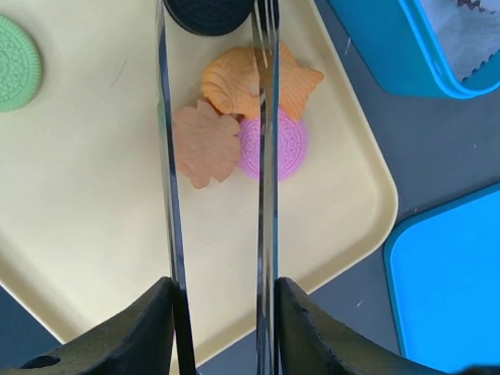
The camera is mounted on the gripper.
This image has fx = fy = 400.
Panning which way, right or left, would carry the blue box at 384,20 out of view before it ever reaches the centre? Left.
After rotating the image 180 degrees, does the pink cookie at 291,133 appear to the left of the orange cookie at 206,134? Yes.
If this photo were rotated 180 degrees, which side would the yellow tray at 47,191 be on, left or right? Right.
